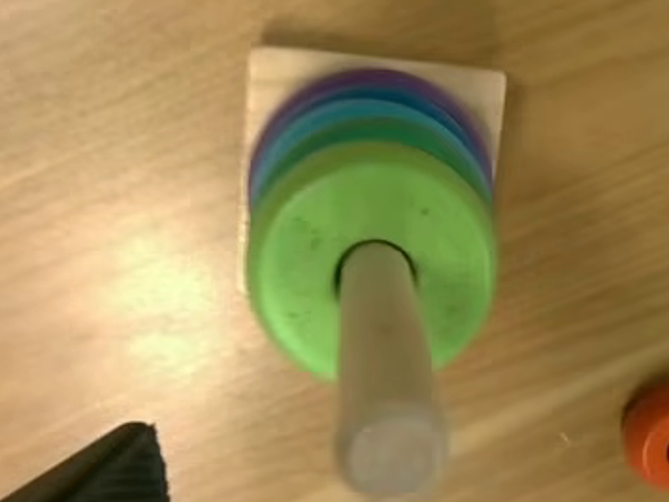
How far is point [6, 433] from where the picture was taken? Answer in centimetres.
Somewhere near 29.6 cm.
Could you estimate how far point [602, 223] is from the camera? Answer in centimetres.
Roughly 27.1 cm from the viewpoint.
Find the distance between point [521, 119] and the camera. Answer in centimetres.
Roughly 26.0 cm.
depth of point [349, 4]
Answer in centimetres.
I'd say 25.0 cm.
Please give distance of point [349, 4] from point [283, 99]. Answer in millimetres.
It comes to 44 mm.
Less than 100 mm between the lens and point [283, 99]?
No
